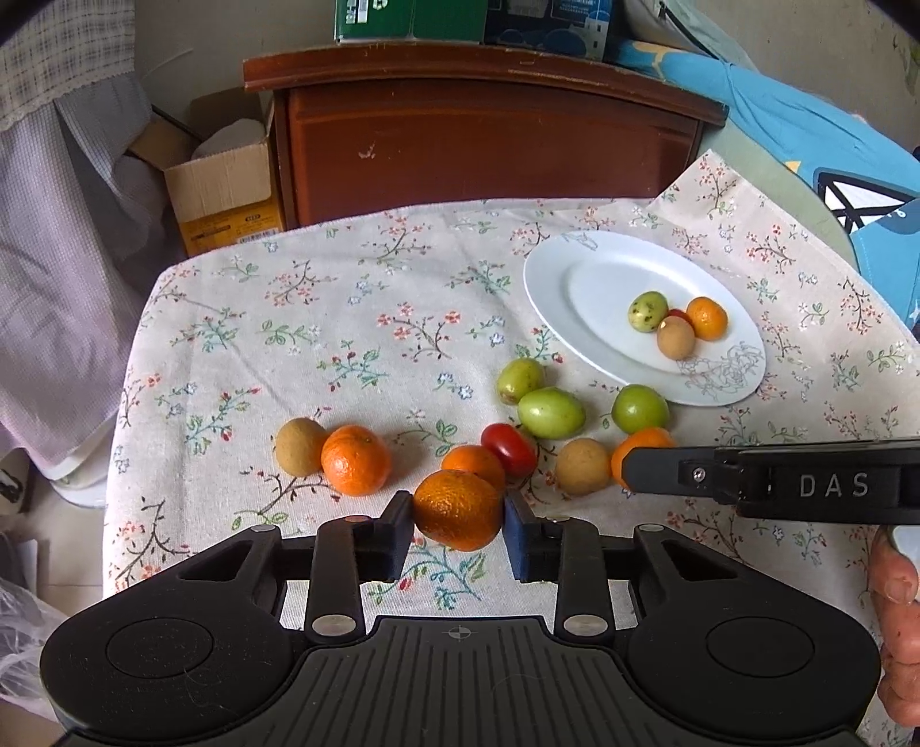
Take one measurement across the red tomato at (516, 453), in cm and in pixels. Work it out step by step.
Actual size ≈ 3.1 cm
Edges: (490, 424), (532, 472)
Apparent size = √((532 - 490)² + (472 - 424)²) = 64 px
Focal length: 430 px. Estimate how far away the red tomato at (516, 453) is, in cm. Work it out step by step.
Depth = focal length × actual size / apparent size = 430 × 3.1 / 64 = 20.8 cm
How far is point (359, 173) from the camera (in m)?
0.324
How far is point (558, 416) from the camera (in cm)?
21.2
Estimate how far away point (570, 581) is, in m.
0.074
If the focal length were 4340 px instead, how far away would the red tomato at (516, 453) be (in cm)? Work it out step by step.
Depth = focal length × actual size / apparent size = 4340 × 3.1 / 64 = 210.2 cm
